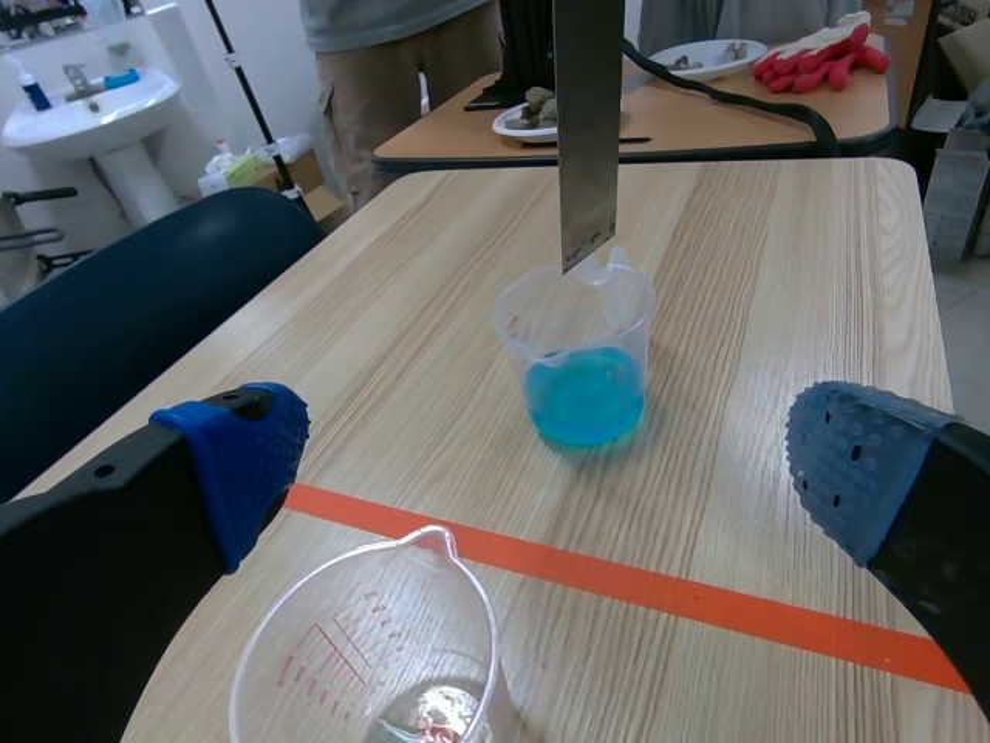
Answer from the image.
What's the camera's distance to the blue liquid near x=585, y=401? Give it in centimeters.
35.1 centimeters
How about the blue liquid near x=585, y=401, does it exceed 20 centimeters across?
No
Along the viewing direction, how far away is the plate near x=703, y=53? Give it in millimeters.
962 millimeters
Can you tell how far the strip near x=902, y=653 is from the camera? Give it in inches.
9.9 inches
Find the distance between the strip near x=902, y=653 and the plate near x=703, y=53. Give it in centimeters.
96.9 centimeters
